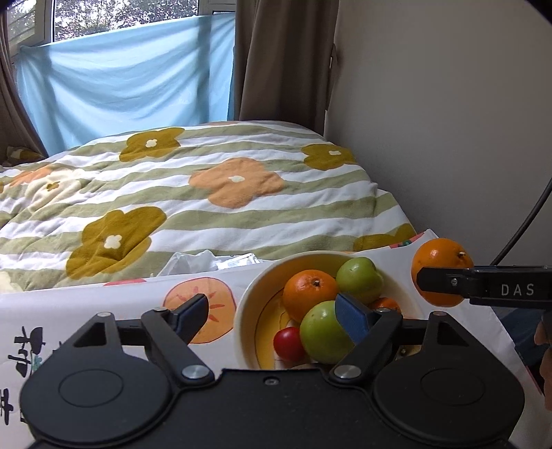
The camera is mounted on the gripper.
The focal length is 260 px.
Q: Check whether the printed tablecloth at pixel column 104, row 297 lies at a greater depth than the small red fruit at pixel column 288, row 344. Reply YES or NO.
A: YES
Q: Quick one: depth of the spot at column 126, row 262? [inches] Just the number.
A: 20
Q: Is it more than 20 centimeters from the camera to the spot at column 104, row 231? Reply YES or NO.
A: YES
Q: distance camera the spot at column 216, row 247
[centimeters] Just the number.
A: 58
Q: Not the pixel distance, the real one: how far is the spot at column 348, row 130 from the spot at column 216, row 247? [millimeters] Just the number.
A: 958
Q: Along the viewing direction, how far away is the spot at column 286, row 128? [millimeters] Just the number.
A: 1151
